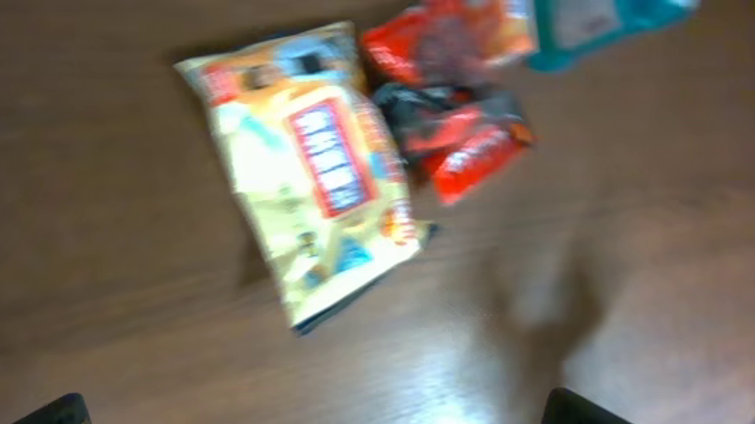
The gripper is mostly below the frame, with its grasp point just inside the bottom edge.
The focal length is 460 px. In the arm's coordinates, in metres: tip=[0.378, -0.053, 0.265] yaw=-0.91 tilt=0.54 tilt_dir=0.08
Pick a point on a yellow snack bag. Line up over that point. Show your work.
Yellow snack bag: at (300, 135)
Spot straight below the gripper: (207, 292)
Gap right in the picture: about 0.064 m
Gap up in the picture: about 0.119 m
Picture right, in the arm's axes = (cos(yaw), sin(yaw)) = (cos(-0.91), sin(-0.91)) = (0.614, -0.790)
Picture up, in the arm's axes = (-sin(yaw), cos(yaw)) = (0.790, 0.614)
Move = gap right * picture right + gap up * picture up = 0.064 * (0.614, -0.790) + 0.119 * (0.790, 0.614) = (0.133, 0.023) m
New position = tip + move = (0.378, -0.053) + (0.133, 0.023) = (0.511, -0.030) m
Length of the move = sqrt(0.133^2 + 0.023^2) = 0.135 m
Lined up already (within 0.02 m)? 0.135 >= 0.02, so no
